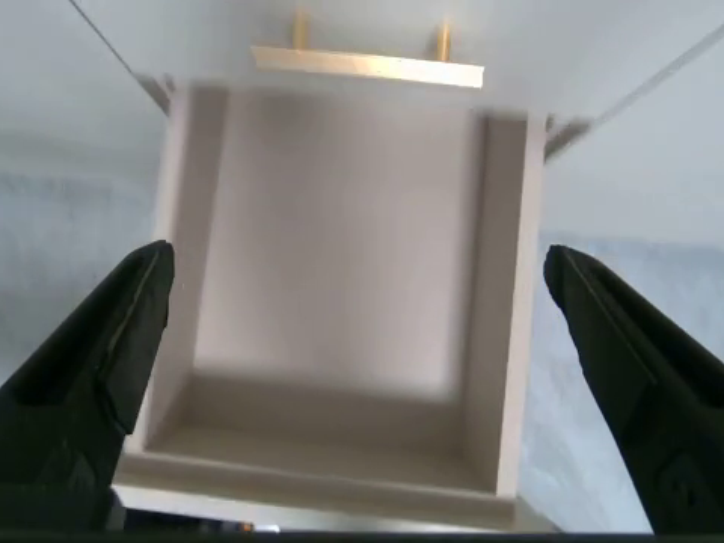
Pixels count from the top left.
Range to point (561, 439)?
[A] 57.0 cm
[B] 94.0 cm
[B] 94.0 cm
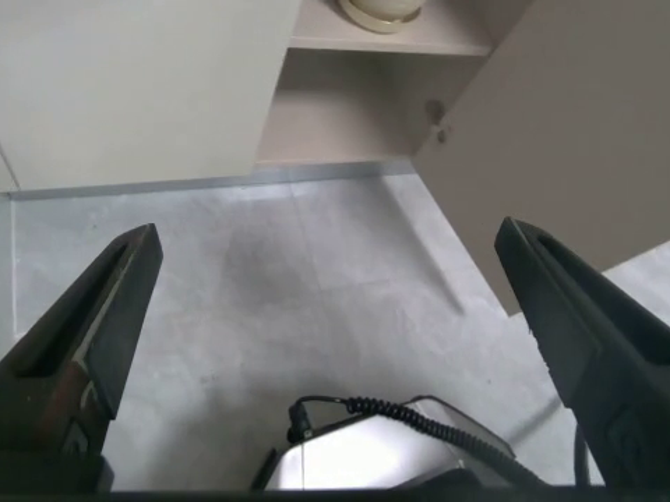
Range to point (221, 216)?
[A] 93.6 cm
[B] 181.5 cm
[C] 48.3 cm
[A] 93.6 cm
